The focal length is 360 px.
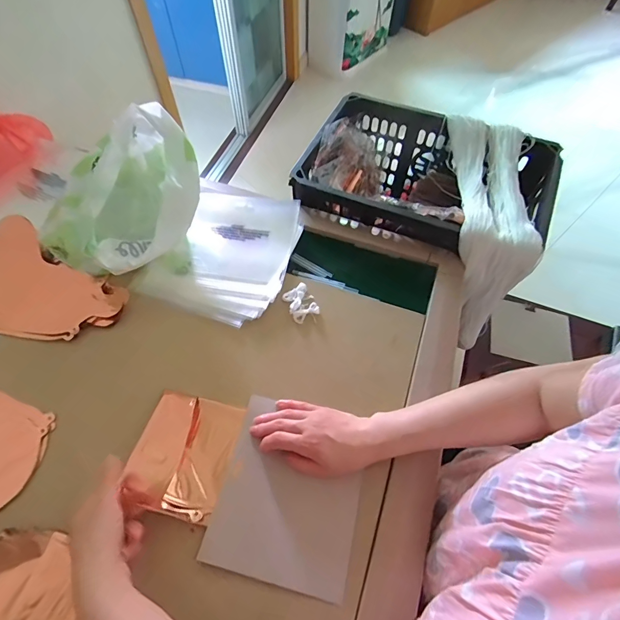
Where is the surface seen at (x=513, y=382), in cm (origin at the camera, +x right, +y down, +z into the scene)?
(23.0, 8.1, 41.8)

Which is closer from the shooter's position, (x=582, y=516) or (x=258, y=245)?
(x=582, y=516)

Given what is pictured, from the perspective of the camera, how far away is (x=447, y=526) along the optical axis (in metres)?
0.403

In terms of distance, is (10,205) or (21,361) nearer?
(21,361)

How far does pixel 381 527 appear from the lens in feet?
1.469

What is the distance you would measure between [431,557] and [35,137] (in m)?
0.991

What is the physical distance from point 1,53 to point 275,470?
2.908 ft

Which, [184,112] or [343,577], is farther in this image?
[184,112]

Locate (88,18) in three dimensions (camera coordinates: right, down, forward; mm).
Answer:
(-596, -784, 960)

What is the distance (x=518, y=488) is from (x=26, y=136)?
988 millimetres

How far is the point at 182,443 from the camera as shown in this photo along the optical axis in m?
0.450

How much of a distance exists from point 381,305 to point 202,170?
1.964 m

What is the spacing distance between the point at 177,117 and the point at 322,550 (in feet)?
4.443

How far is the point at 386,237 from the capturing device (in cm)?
66.1

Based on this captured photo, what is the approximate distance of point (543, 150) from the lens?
719 millimetres

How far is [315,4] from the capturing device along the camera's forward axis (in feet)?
7.252

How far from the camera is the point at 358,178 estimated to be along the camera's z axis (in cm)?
79.3

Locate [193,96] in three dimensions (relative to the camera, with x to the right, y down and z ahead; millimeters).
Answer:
(-674, -1238, 2088)

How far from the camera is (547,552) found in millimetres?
274

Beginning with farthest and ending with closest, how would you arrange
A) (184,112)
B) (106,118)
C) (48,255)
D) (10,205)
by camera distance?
(184,112) > (106,118) > (10,205) > (48,255)

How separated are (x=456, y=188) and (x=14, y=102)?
0.901 m

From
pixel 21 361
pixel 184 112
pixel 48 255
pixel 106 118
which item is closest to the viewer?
pixel 21 361

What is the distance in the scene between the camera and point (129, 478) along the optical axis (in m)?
0.416
